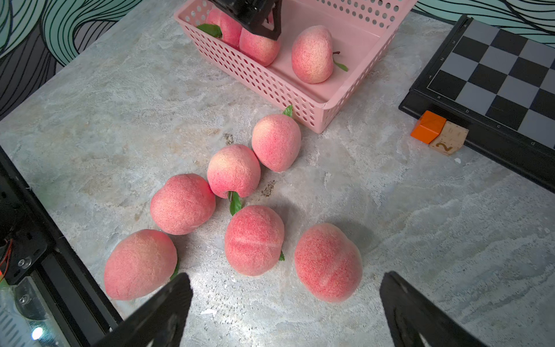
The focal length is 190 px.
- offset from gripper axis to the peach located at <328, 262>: 1.9 inches to the right, then 3.1 inches down
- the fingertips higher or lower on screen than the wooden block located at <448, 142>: lower
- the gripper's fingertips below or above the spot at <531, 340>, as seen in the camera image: above
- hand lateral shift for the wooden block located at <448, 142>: 9.1 inches to the right
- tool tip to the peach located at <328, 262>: 4.8 inches
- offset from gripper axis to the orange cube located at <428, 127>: 8.3 inches to the right, then 0.7 inches up
